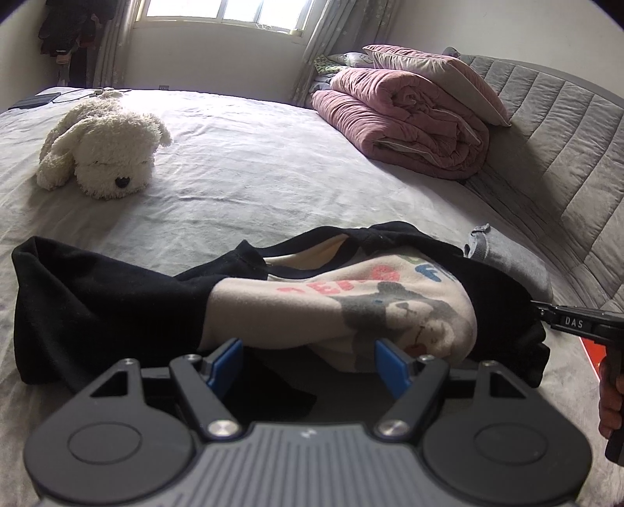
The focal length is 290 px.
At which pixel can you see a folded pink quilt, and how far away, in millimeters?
[406,125], 766 millimeters

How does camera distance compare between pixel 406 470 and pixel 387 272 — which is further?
pixel 387 272

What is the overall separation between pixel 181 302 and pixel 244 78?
2322 millimetres

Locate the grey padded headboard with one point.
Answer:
(566, 137)

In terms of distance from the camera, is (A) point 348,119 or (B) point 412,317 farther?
(A) point 348,119

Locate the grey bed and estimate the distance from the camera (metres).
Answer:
[254, 187], 0.431 metres

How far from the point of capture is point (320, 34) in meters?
1.595

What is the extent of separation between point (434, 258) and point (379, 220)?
0.746 ft

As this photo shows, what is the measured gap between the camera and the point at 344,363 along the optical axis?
0.183 meters

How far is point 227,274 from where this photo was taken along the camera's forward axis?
259 mm

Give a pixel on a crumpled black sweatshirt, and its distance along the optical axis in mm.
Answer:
[98, 296], 160 mm

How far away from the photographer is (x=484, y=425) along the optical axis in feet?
0.178

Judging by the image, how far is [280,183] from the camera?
0.464 metres

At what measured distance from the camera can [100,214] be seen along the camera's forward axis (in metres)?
0.279

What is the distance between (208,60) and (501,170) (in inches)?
83.44

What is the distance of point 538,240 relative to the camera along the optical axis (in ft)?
2.103

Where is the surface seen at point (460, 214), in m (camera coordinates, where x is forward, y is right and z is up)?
(0.633, 0.374, 0.147)

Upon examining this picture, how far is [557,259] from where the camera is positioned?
57.7 centimetres

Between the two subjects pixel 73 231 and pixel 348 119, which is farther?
pixel 348 119

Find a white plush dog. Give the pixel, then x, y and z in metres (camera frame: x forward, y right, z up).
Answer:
[101,156], at (0.276, -0.257, 0.148)

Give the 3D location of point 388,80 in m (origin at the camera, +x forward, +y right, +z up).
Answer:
(0.700, 0.239, 0.575)

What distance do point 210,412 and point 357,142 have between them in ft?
2.833
